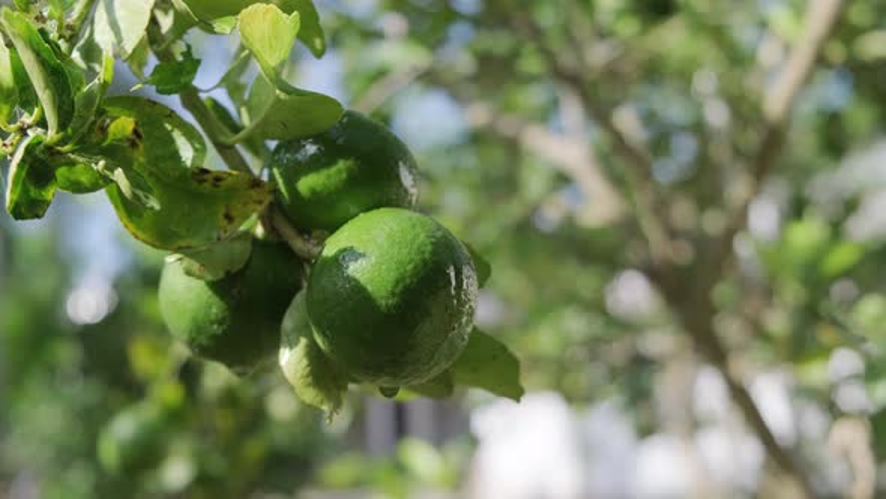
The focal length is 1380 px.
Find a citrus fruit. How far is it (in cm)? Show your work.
Pixel: (392, 298)
Opposite edges: (386, 385), (398, 209)
Size in the image = √((398 - 386)² + (385 - 209)²) = 176 px
Real size ≈ 5.0 cm
Depth = focal length · real size / size in the image = 1380 · 5.0 / 176 = 39.2 cm
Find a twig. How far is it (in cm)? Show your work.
Pixel: (236, 160)
Opposite edges: (155, 45), (308, 259)
Size in the image = √((308 - 155)² + (259 - 45)²) = 263 px
Real size ≈ 8.2 cm
Depth = focal length · real size / size in the image = 1380 · 8.2 / 263 = 43.0 cm
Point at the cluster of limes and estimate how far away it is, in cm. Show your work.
Pixel: (355, 274)
Opposite edges: (165, 319), (454, 238)
Size in the image = √((454 - 165)² + (319 - 238)²) = 300 px
Real size ≈ 8.9 cm
Depth = focal length · real size / size in the image = 1380 · 8.9 / 300 = 40.9 cm
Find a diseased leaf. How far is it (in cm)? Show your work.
Pixel: (171, 179)
Opposite edges: (102, 116), (232, 235)
Size in the image = √((232 - 102)² + (235 - 116)²) = 176 px
Real size ≈ 5.2 cm
Depth = focal length · real size / size in the image = 1380 · 5.2 / 176 = 40.8 cm
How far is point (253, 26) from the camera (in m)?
0.390
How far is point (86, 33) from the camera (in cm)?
42.2
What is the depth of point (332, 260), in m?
0.402
